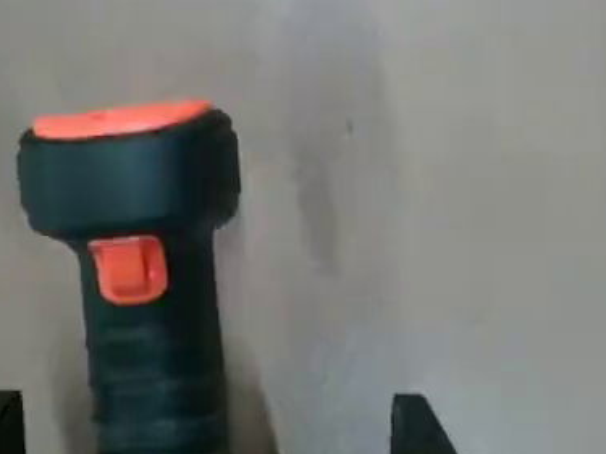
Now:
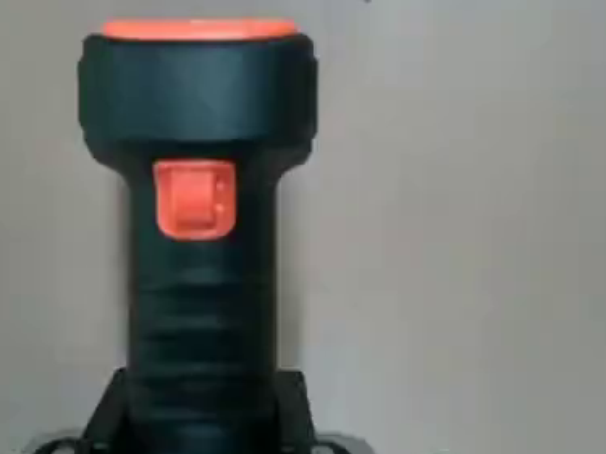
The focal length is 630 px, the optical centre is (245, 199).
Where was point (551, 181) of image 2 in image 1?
out of view
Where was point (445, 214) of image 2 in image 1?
[565, 170]
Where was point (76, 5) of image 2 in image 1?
[47, 43]
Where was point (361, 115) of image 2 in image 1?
[425, 77]
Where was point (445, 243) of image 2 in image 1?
[575, 206]
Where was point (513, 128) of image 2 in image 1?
out of view
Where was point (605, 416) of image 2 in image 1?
out of view
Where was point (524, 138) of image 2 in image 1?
out of view
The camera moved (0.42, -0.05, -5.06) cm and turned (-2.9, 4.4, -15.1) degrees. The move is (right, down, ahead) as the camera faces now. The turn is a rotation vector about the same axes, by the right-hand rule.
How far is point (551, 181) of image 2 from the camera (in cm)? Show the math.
In image 1: out of view, so can't triangulate
Depth by eye ≈ 24.7 cm
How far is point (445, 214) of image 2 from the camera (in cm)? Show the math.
In image 1: (565, 170)
Lens distortion: small
Corrected for the turn = (565, 170) rotated by (2.9, -4.4, 15.1) degrees = (508, 215)
Parallax in x = 508 - 445 = 63 px
Pixels from centre = 508 - 245 = 263 px
Depth = (focal length × move right - pixels from centre × move ahead) / parallax = (630 × 0.42 - 263 × (-5.06)) / 63 = (264.6 - (-1330.78)) / 63 = 1595.38 / 63 = 25.3 cm
